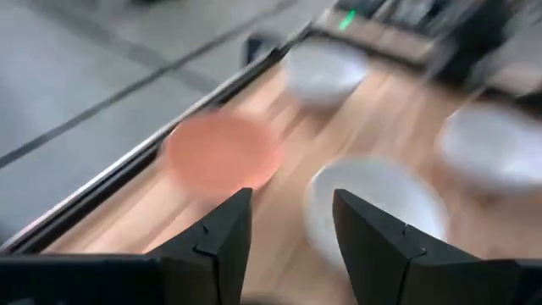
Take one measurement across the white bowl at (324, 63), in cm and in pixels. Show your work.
True size ~ 14.8 cm
Edge pixels: (286, 73), (366, 73)
Apparent size = 366 - 286 = 80 px
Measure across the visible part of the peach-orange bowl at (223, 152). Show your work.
True size ~ 14.4 cm
Edge pixels: (168, 169), (275, 137)
Apparent size = sqrt((275 - 168)**2 + (169 - 137)**2) = 112 px
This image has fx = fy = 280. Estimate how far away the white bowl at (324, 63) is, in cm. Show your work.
Distance = focal length * true size / apparent size = 280 * 14.8 / 80 = 51.8 cm
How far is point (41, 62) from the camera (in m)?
2.018
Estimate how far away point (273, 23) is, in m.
2.871
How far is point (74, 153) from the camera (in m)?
1.479
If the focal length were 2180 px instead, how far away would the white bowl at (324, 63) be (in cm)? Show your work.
Distance = focal length * true size / apparent size = 2180 * 14.8 / 80 = 403.3 cm
